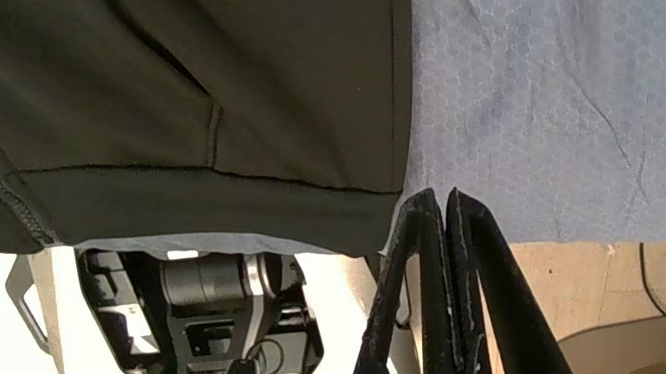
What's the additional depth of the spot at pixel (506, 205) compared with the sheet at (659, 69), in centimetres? 6.0 cm
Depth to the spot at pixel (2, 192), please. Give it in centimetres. 36.7 cm
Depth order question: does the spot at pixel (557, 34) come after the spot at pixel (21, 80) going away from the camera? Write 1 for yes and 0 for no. 0
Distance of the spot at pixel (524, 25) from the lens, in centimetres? 27.9 cm
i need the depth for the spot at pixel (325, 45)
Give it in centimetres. 29.4 cm
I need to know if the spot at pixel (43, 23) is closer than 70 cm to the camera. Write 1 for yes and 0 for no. 1
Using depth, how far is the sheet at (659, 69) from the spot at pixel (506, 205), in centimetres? 11.4 cm
